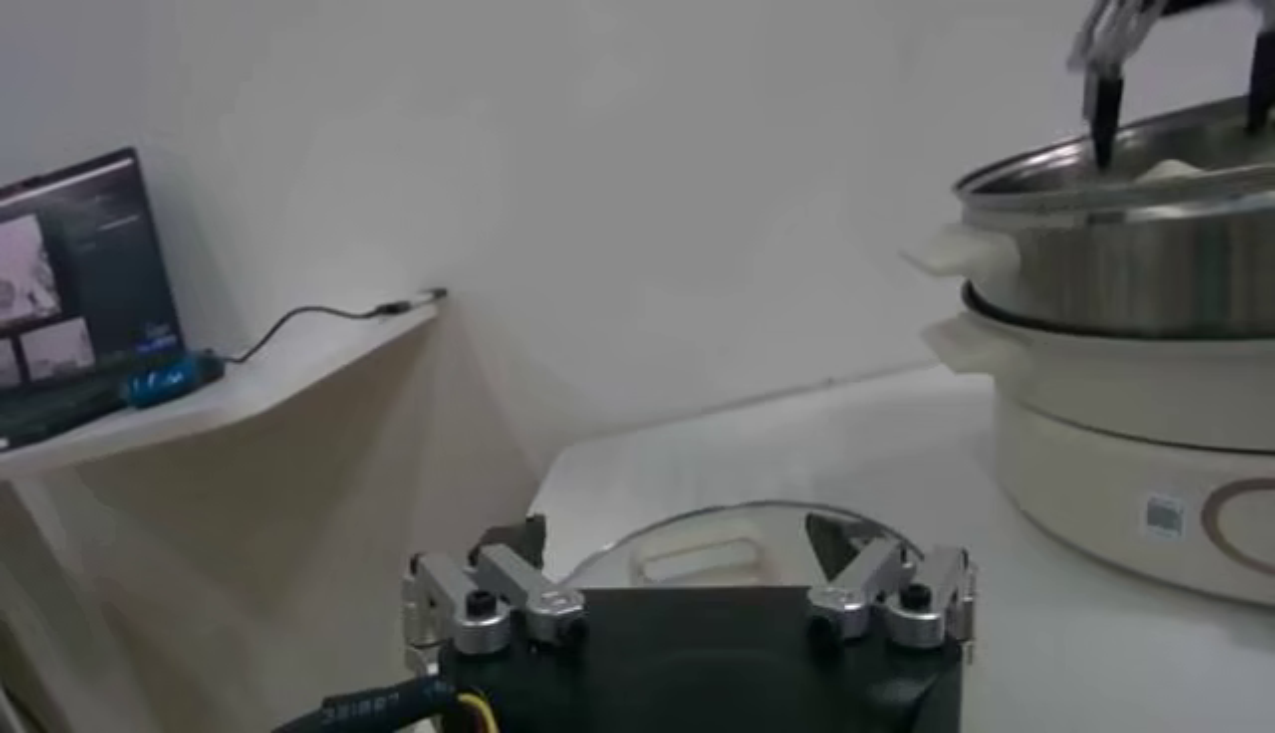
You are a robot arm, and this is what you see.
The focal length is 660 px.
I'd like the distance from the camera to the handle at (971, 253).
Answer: Roughly 0.364 meters.
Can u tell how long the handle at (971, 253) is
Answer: Roughly 0.059 meters at its longest.
